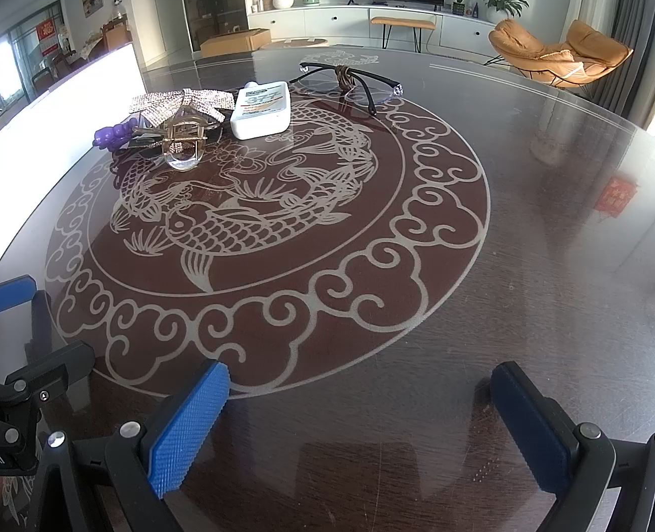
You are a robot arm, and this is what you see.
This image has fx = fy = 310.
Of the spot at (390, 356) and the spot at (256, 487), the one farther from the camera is the spot at (390, 356).
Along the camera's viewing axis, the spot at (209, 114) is 0.210 metres out.
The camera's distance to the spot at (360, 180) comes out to 0.190 metres.
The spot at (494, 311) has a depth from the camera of 0.127 metres.
